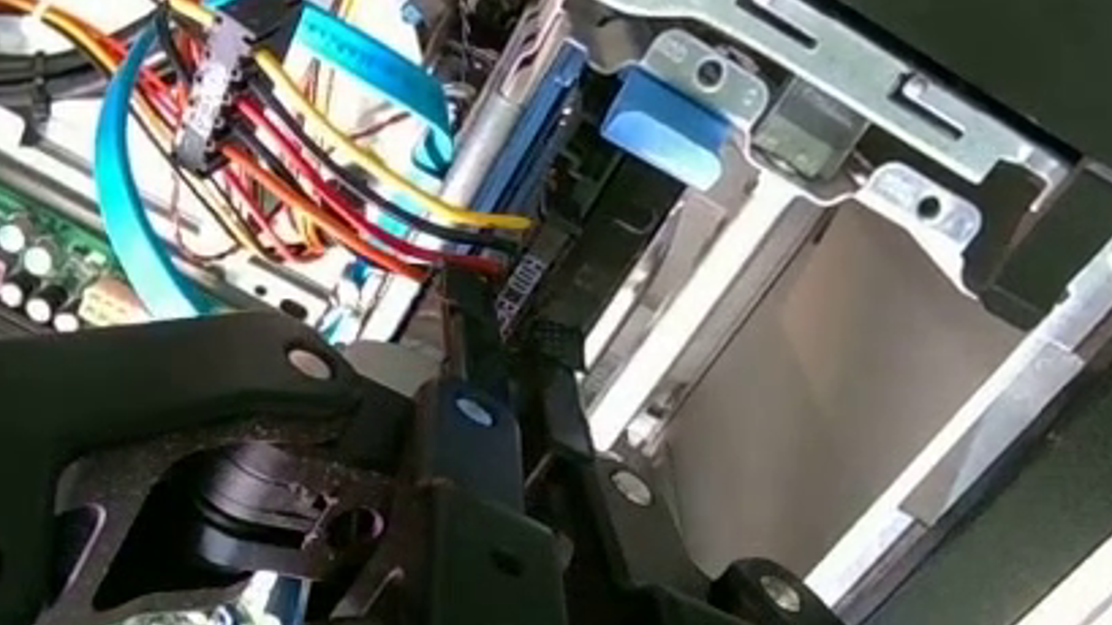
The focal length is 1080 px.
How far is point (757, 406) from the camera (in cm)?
28.4
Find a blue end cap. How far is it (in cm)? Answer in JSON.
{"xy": [653, 123], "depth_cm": 14.4}
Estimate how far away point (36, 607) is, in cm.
7.0
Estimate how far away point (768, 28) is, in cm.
13.1
